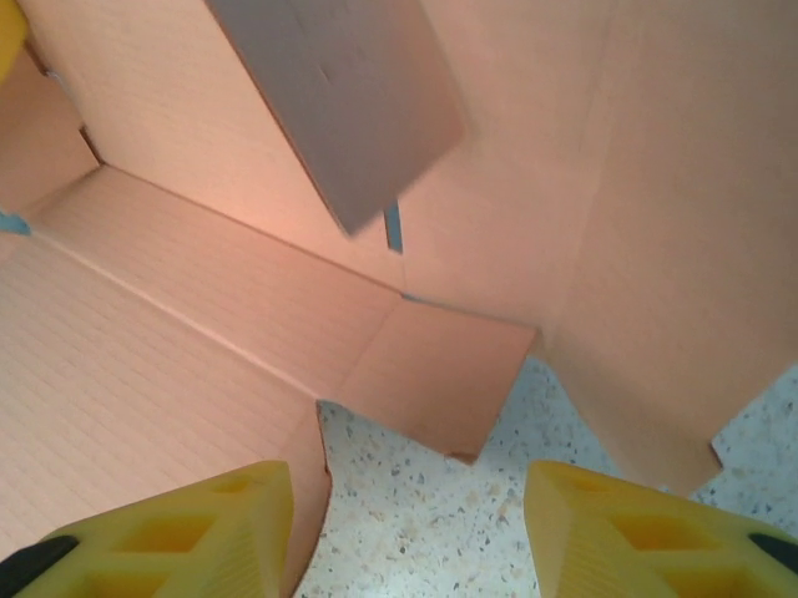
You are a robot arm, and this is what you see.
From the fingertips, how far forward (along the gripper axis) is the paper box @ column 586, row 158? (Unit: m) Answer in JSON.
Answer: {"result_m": 0.014}
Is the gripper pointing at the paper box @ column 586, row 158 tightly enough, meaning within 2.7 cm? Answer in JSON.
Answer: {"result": false}
